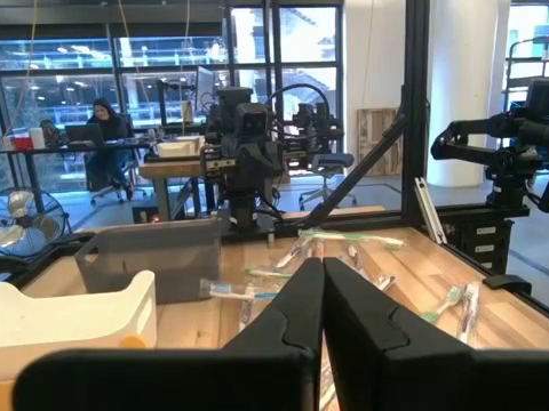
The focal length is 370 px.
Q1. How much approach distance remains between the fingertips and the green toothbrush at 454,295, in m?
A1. 0.330 m

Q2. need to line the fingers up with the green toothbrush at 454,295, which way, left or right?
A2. Right

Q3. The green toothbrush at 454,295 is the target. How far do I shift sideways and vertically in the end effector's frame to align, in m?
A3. Right by 0.206 m and down by 0.222 m

